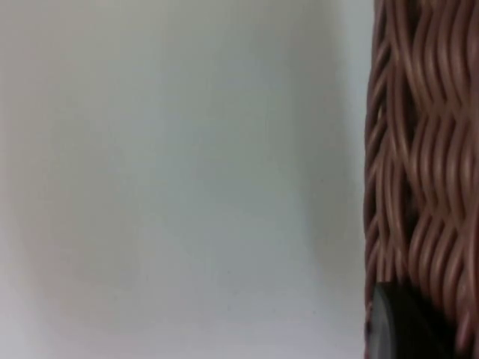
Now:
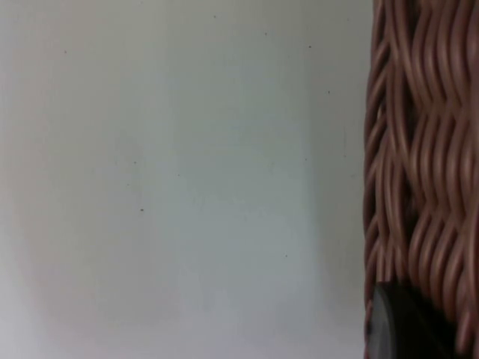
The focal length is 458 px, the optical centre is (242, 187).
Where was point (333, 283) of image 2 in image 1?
out of view
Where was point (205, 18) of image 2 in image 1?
[220, 312]
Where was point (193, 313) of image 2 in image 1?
out of view
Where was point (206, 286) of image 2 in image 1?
out of view
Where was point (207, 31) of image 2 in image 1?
[223, 323]
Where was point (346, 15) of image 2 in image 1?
[346, 276]
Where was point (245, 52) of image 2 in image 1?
[258, 333]
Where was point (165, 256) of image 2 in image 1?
out of view
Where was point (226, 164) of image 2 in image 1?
out of view
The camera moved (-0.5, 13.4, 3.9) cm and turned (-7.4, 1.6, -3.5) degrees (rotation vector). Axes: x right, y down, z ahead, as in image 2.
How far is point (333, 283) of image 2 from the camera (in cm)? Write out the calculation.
Same point in image 1: out of view, so can't triangulate
Depth by eye ≈ 30.7 cm
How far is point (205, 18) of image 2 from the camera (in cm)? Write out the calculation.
Same point in image 1: (220, 312)
Lens distortion: small
Without the rotation = (220, 312) rotated by (7.4, -1.6, 3.5) degrees = (202, 249)
Disparity in y = 249 - 18 = 231 px
Pixels from centre = 249 - 187 = 62 px
Depth = (focal length * move down - pixels from centre * move ahead) / disparity = (458 * 13.4 - 62 * 3.9) / 231 = (6137.2 - 241.8) / 231 = 5895.4 / 231 = 25.5 cm
